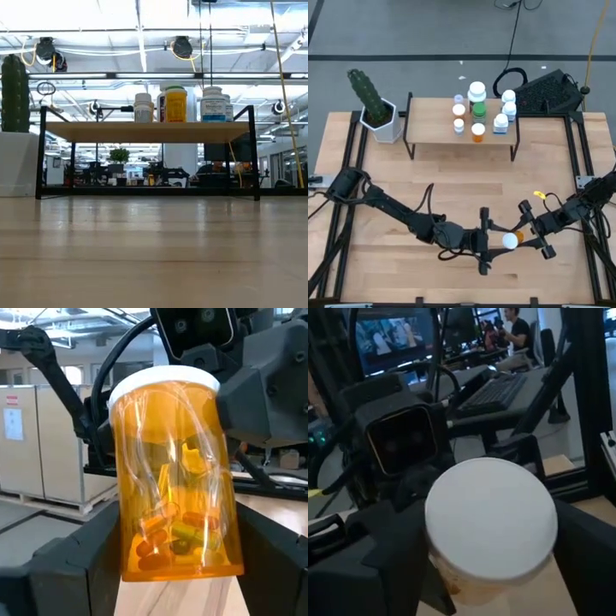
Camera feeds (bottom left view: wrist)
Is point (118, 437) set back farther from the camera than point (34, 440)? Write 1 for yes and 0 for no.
0

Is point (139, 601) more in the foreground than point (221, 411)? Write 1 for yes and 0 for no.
0

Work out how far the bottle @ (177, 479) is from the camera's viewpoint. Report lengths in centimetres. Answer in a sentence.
The depth is 8.6 cm.

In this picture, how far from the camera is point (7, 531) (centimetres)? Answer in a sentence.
It's roughly 208.5 cm from the lens.

